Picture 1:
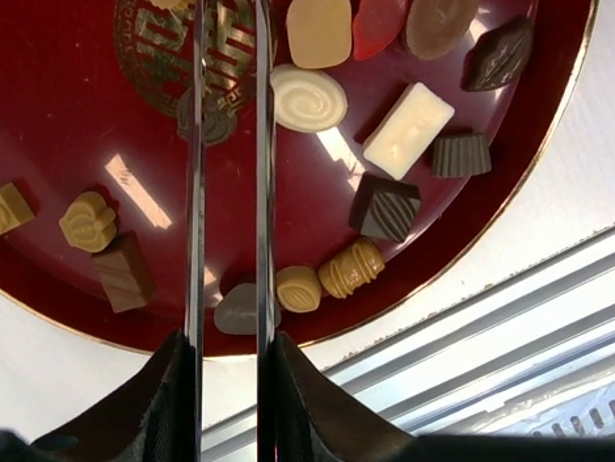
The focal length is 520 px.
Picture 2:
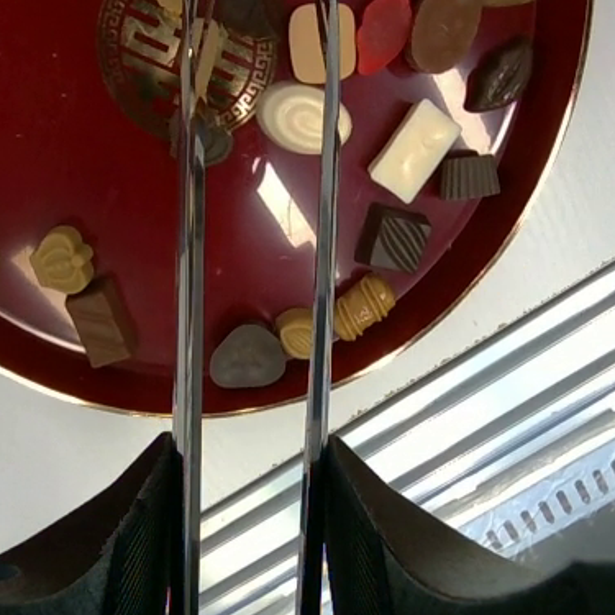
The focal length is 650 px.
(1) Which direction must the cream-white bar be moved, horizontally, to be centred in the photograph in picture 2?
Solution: left
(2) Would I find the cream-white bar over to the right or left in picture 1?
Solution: right
